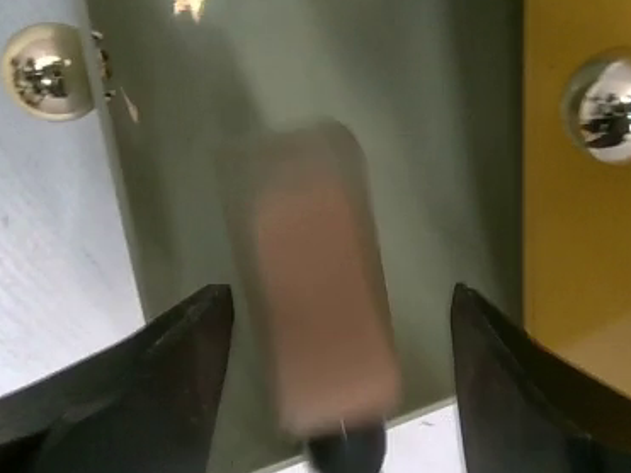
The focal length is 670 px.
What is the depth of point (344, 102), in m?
0.25
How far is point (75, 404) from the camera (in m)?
0.08
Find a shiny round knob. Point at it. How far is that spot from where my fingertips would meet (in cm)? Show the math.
Where the fingertips would meet: at (339, 300), depth: about 14.9 cm
Shiny round knob: at (53, 72), depth: about 15.1 cm
Ahead = object depth - fingertip depth = 15.1 - 14.9 = 0.2 cm
Right of the fingertips: about -6.6 cm
Down from the fingertips: about -5.2 cm
Straight-line distance = sqrt(ahead^2 + right^2 + down^2) = sqrt(0.2^2 + (-6.6)^2 + (-5.2)^2) = 8.4 cm
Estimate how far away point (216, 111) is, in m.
0.23
